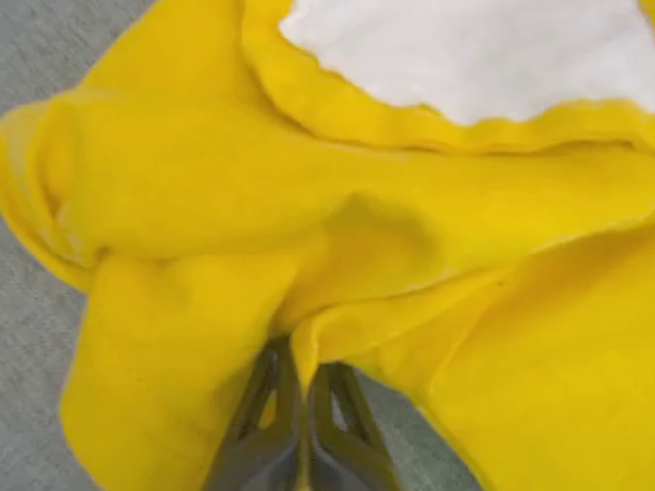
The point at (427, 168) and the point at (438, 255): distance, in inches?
0.6 in
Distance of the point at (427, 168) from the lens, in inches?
3.8 in
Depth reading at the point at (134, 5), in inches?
4.8 in
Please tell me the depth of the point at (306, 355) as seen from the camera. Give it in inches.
3.5 in
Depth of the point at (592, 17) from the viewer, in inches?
4.3 in
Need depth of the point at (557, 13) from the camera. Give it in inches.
4.4 in
